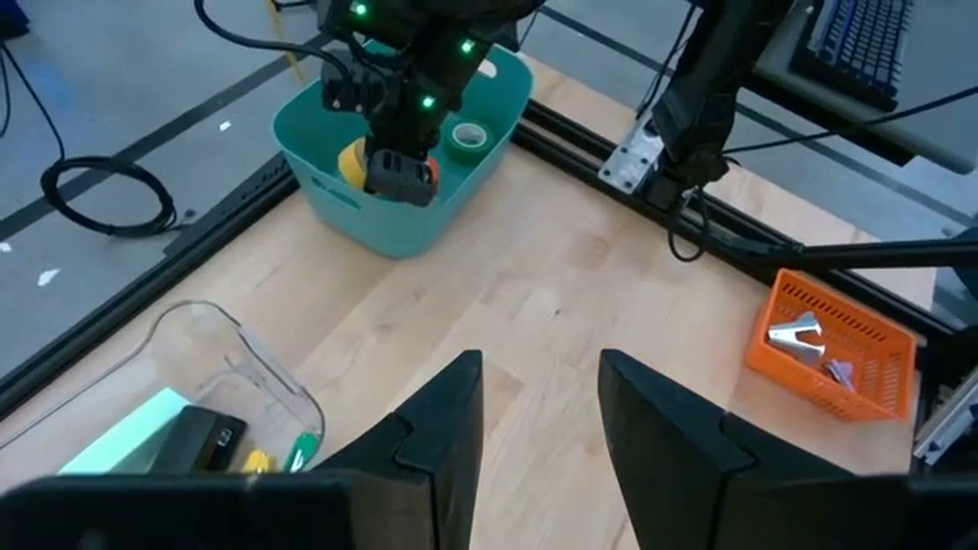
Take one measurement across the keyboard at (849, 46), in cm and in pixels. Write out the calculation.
Physical size ≈ 16.6 cm
Endpoints: (801, 38), (902, 56)
Apparent size = √((902 - 801)² + (56 - 38)²) = 103 px
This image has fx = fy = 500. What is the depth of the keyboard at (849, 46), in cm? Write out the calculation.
Depth = focal length × physical size / apparent size = 500 × 16.6 / 103 = 80.6 cm
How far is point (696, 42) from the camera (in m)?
0.493
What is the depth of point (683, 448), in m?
0.067
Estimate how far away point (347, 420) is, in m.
0.456
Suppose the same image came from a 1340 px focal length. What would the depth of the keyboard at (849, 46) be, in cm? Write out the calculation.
Depth = focal length × physical size / apparent size = 1340 × 16.6 / 103 = 216.0 cm
